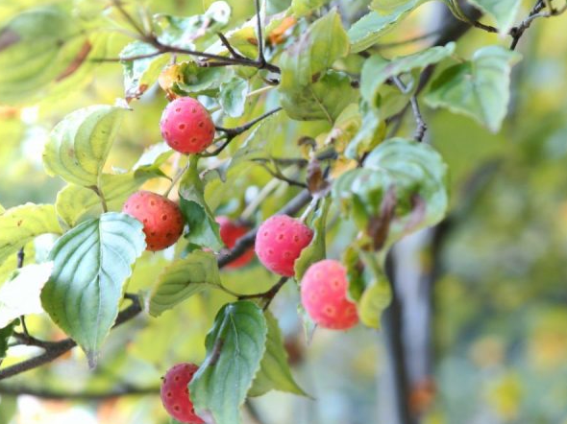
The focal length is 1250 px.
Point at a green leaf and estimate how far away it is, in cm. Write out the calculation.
Position in the image: (91, 277)
Opposite edges: (72, 337), (114, 212)
Size in the image = sqrt((114 - 72)^2 + (337 - 212)^2) = 132 px
Real size: about 4.6 cm
Depth = focal length * real size / size in the image = 1250 * 4.6 / 132 = 43.6 cm
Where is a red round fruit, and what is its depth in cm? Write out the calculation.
Position in the image: (328, 295)
Opposite edges: (316, 262), (340, 329)
Size in the image = sqrt((340 - 316)^2 + (329 - 262)^2) = 71 px
Real size: about 2.4 cm
Depth = focal length * real size / size in the image = 1250 * 2.4 / 71 = 42.3 cm
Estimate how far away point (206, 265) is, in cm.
45.4
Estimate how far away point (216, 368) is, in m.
0.446
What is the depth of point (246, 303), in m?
0.460
